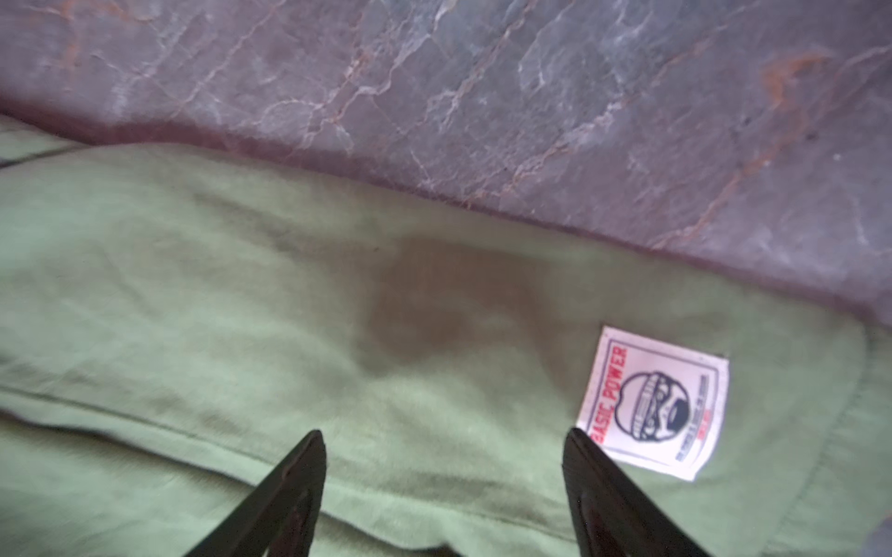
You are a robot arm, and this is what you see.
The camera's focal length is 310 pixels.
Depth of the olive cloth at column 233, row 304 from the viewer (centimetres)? 11.8 cm
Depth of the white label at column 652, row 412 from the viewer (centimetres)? 11.5 cm
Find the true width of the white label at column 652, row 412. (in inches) 1.9 in
